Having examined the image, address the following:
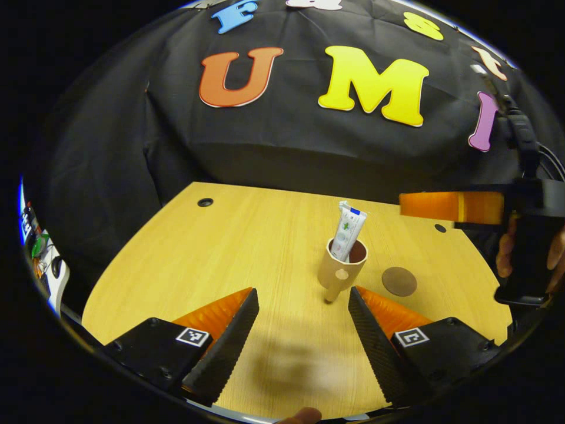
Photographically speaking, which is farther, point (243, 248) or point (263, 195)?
point (263, 195)

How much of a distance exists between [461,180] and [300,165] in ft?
2.005

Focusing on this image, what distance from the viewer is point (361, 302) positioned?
0.110m

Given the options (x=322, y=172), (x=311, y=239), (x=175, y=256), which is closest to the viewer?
(x=175, y=256)

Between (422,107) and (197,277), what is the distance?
2.586 feet

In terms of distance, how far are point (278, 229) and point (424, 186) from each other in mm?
544

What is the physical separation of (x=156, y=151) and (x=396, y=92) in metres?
0.852

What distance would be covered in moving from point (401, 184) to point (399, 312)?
1.958ft

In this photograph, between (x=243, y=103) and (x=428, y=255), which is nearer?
(x=428, y=255)

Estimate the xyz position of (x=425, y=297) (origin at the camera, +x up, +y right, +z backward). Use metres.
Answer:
(-0.204, 0.289, -0.268)

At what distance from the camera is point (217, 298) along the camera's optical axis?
285 mm

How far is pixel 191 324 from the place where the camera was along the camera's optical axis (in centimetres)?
8.5

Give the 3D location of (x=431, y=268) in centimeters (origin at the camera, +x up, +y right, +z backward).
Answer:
(-16.0, 36.2, -33.6)

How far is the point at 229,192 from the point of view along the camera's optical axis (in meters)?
0.615

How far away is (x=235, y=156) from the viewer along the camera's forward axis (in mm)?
592

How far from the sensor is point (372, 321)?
0.278 ft

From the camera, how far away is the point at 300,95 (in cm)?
46.1

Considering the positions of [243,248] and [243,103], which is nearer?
[243,248]

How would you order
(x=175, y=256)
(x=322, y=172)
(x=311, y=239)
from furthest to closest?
(x=322, y=172)
(x=311, y=239)
(x=175, y=256)

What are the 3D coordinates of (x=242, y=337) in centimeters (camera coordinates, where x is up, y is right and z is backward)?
(-9.3, -3.1, -9.8)

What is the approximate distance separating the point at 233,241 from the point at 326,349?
0.316m

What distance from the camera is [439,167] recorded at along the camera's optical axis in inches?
18.60

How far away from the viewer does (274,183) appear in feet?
2.075
